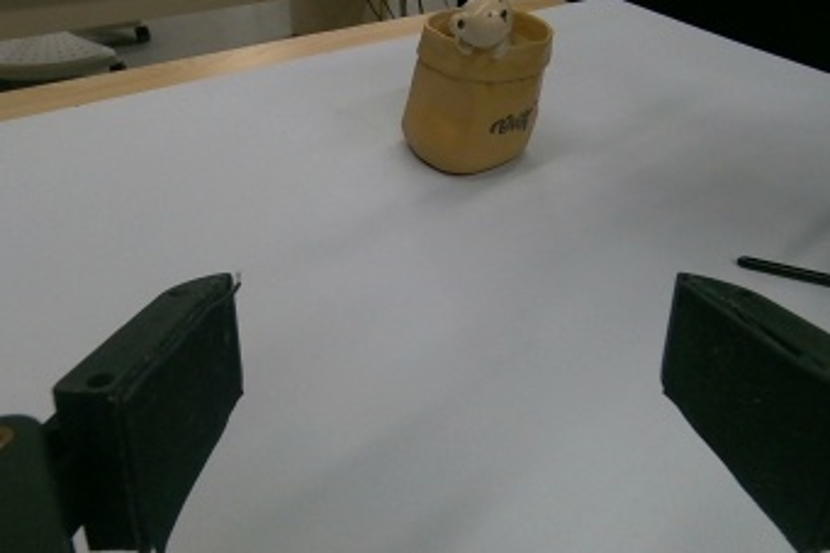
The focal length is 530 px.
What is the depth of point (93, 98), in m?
0.41
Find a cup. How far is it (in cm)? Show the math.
Position in the image: (478, 108)
Endpoints: (416, 63), (539, 93)
Size in the image = √((539 - 416)² + (93 - 63)²) = 127 px
True size ≈ 7.4 cm
Distance from the camera = focal length × true size / size in the image = 530 × 7.4 / 127 = 30.9 cm
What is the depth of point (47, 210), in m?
0.28
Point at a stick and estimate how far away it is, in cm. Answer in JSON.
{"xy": [826, 278], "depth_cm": 27.0}
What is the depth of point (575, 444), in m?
0.20
